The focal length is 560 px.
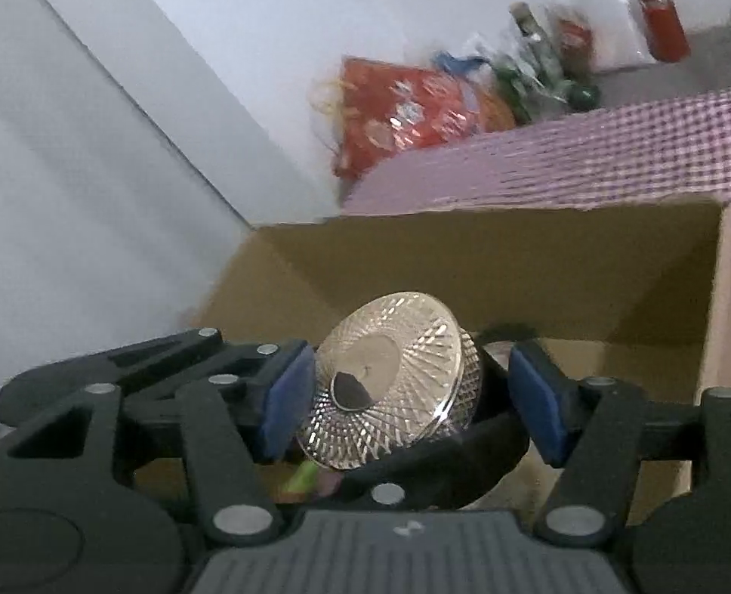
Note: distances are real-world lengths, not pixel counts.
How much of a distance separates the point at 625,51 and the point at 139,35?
43.67 inches

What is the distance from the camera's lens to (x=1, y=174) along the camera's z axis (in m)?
1.000

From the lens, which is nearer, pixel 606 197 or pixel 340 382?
pixel 340 382

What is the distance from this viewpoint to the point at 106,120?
1.169 meters

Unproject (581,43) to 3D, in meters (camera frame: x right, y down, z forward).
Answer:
(0.515, -0.604, 1.181)

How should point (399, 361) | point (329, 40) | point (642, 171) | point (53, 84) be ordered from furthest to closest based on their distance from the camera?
1. point (329, 40)
2. point (53, 84)
3. point (642, 171)
4. point (399, 361)

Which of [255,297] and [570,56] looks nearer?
[255,297]

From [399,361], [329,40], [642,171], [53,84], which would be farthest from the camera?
[329,40]

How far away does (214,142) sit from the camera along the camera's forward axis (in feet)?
3.883

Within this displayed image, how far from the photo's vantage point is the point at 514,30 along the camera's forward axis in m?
1.252

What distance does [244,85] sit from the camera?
1083 mm

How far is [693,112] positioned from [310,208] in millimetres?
965

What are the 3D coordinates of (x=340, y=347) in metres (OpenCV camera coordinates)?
(-0.006, 0.013, 0.147)

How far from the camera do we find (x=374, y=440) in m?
0.125

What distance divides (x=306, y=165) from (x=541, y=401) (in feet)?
3.811

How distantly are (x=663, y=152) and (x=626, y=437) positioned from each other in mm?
358

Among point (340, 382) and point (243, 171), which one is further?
point (243, 171)

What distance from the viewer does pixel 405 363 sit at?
0.133 metres

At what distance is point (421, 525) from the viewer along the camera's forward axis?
62mm

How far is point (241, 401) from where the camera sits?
99 millimetres

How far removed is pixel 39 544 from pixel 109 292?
1.289m

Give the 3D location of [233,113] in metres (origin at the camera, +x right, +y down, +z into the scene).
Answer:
(-0.276, -0.368, 1.088)
